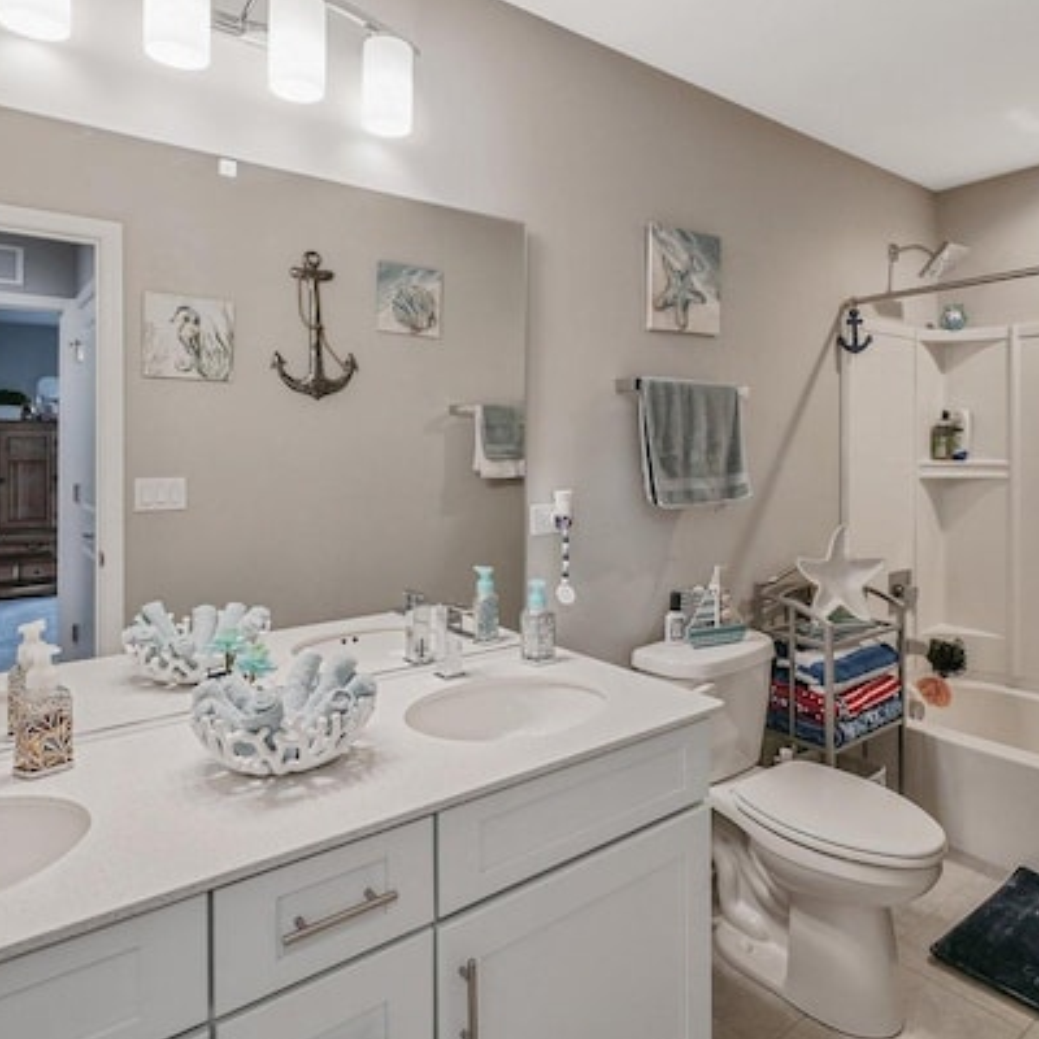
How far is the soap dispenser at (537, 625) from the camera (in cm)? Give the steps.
Edge pixels: (537, 577), (537, 662)
Real size ≈ 18.6 cm
Size in the image = 662 − 577 = 85 px
Focal length ≈ 770 px
Distance = focal length × real size ÷ size in the image = 770 × 18.6 ÷ 85 = 168.5 cm
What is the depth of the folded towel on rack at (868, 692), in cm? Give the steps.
Edge pixels: (836, 707), (900, 682)
Real size ≈ 21.1 cm
Size in the image = √((900 − 836)² + (707 − 682)²) = 69 px
Distance = focal length × real size ÷ size in the image = 770 × 21.1 ÷ 69 = 235.5 cm
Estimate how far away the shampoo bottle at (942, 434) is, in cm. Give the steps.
Edge pixels: (947, 409), (941, 460)
Real size ≈ 21.7 cm
Size in the image = √((947 − 941)² + (460 − 409)²) = 51 px
Distance = focal length × real size ÷ size in the image = 770 × 21.7 ÷ 51 = 327.6 cm
